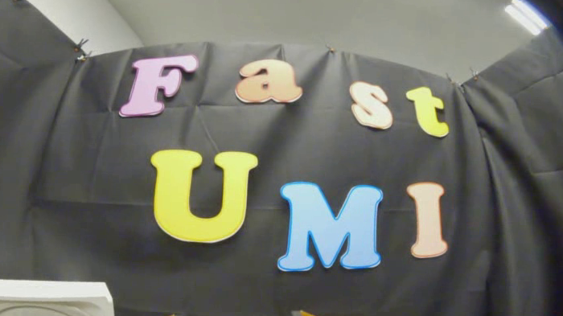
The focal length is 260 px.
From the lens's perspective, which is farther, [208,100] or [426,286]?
[208,100]

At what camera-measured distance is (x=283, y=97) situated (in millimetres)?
966

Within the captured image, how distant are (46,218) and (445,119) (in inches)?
67.17

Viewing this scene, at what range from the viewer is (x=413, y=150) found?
0.924 m

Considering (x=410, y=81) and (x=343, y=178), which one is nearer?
(x=343, y=178)

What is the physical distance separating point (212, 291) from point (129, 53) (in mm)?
1238

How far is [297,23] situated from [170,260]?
242.5 cm

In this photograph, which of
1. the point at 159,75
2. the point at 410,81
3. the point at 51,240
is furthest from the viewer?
the point at 410,81

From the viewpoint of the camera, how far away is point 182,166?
0.813m

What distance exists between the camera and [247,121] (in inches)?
36.17

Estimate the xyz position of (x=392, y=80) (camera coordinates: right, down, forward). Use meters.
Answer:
(0.521, -0.429, 1.077)

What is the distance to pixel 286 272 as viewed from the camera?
0.742 m

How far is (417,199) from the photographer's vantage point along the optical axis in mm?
834

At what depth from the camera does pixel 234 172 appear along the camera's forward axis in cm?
83.1

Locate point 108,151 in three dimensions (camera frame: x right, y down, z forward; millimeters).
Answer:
(-623, -55, 792)

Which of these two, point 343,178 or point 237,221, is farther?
point 343,178

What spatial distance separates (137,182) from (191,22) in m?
2.204

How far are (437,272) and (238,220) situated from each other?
0.752 meters

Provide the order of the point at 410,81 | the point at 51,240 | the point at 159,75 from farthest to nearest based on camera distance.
the point at 410,81 → the point at 159,75 → the point at 51,240

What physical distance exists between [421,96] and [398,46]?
5.255 ft

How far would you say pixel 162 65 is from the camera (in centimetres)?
97.8

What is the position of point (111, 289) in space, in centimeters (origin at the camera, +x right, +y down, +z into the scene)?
(-56.5, 48.6, 61.0)

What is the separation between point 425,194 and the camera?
837mm
